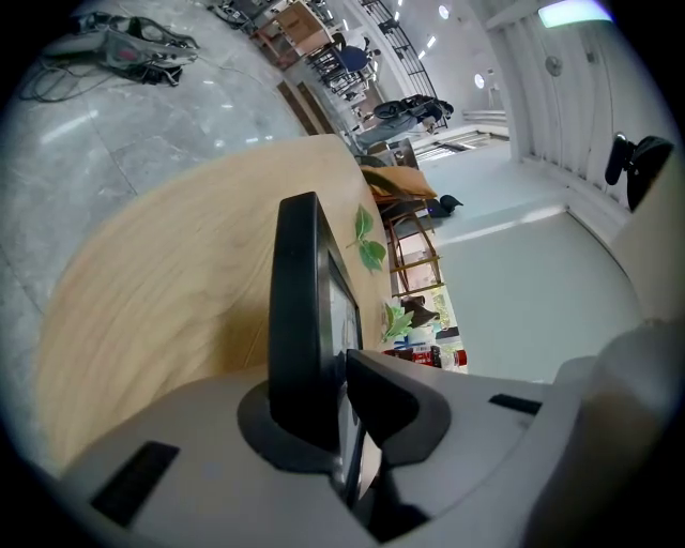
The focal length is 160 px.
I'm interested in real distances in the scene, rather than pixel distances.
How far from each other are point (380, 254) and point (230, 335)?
33.9 centimetres

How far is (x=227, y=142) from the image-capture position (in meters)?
0.562

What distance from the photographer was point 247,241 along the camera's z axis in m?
0.115

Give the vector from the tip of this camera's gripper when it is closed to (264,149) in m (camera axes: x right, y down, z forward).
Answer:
(-0.096, -0.194, 0.042)

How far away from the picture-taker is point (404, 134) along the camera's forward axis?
77.23 inches

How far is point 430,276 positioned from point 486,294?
47.9 centimetres

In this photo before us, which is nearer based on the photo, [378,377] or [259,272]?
[378,377]

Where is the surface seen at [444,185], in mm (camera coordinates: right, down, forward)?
(1466, -1206, 1926)

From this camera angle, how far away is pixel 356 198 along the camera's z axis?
456 millimetres

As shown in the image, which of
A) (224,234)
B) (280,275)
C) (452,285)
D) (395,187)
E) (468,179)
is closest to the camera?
(280,275)

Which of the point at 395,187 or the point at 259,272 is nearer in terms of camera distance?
the point at 259,272

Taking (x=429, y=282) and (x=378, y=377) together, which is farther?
(x=429, y=282)

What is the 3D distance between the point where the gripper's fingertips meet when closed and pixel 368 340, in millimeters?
183

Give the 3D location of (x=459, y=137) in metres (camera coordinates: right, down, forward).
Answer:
(4.123, -4.644, 3.945)

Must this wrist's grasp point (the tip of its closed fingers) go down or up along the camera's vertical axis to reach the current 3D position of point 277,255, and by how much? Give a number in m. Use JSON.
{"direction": "up", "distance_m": 0.060}

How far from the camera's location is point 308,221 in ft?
0.229

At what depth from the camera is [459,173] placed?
1955 millimetres

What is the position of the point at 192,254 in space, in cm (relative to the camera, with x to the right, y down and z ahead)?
(-8.8, -1.0, 7.6)

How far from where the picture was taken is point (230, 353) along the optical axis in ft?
0.269

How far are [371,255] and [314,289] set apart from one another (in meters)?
0.320

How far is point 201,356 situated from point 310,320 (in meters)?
0.071

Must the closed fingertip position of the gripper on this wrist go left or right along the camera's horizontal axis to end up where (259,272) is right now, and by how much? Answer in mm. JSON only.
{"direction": "left", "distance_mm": 72}

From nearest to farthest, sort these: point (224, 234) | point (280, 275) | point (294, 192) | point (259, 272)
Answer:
1. point (280, 275)
2. point (224, 234)
3. point (259, 272)
4. point (294, 192)

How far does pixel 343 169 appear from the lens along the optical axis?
0.418 m

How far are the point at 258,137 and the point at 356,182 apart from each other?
77.2cm

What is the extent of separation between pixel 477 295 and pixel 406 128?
2.438 meters

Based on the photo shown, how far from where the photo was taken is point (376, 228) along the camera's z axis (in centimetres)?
60.4
